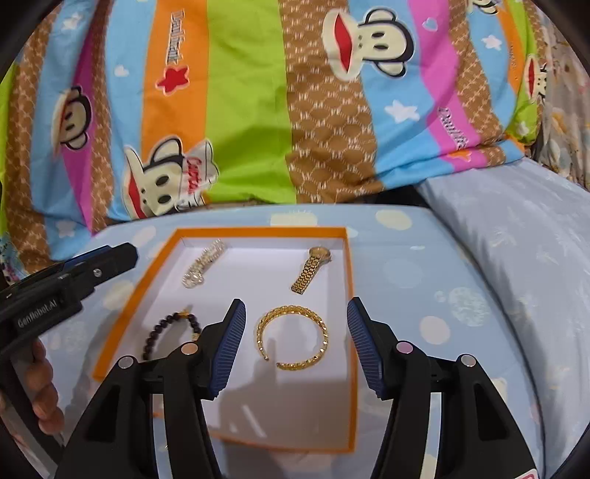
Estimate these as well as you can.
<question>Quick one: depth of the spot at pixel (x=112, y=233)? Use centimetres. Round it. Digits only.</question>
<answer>33</answer>
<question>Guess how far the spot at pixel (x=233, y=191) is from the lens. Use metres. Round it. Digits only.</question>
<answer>0.36</answer>
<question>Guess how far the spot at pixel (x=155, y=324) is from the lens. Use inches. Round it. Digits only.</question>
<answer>7</answer>
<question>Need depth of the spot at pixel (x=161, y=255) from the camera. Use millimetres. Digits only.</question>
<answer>231</answer>
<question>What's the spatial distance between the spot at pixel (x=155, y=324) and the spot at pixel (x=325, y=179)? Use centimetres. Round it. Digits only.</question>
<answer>32</answer>
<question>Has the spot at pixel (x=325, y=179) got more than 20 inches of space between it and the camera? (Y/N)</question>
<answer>N</answer>
